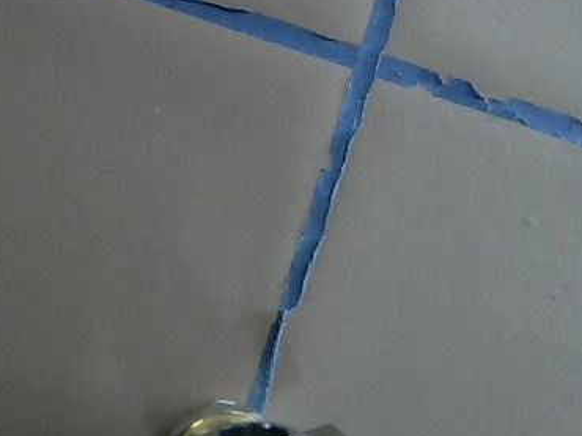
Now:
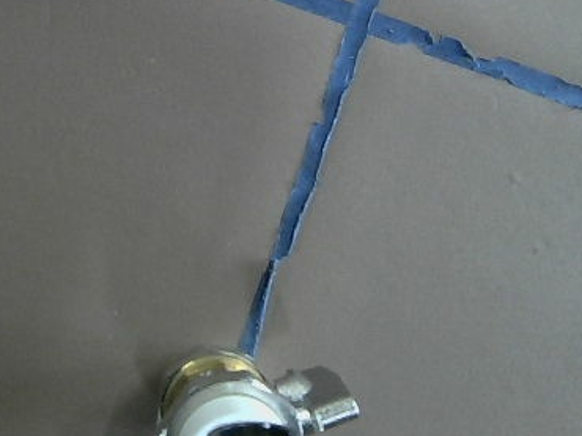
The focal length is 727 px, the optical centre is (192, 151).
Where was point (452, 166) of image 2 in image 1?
[465, 210]
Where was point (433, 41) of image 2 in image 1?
[443, 83]
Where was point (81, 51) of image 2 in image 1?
[85, 102]
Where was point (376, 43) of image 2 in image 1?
[384, 86]
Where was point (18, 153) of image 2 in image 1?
[23, 206]
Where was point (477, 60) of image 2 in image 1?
[489, 101]
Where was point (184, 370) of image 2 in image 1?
[193, 429]
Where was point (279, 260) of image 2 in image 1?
[288, 310]
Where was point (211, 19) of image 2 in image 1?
[215, 66]
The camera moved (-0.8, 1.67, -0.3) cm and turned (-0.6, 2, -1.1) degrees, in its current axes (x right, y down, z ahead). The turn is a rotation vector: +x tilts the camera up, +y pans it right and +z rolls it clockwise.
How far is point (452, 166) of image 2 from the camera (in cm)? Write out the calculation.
Match in image 1: (465, 210)
Lens distortion: small
Corrected for the turn = (465, 210) rotated by (0.6, -2, 1.1) degrees = (435, 207)
Shift in y = 207 - 166 = 41 px
Pixels from centre = 207 - 151 = 56 px
Depth = (focal length · move down - pixels from centre · move ahead) / shift = (727 · 1.67 - 56 · (-0.3)) / 41 = (1214.09 - (-16.8)) / 41 = 1230.89 / 41 = 30.0 cm
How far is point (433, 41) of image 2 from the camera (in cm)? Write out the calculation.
Match in image 1: (443, 83)
Lens distortion: small
Corrected for the turn = (443, 83) rotated by (0.6, -2, 1.1) degrees = (416, 81)
Shift in y = 81 - 41 = 40 px
Pixels from centre = 81 - 151 = -70 px
Depth = (focal length · move down - pixels from centre · move ahead) / shift = (727 · 1.67 - (-70) · (-0.3)) / 40 = (1214.09 - 21) / 40 = 1193.09 / 40 = 29.8 cm
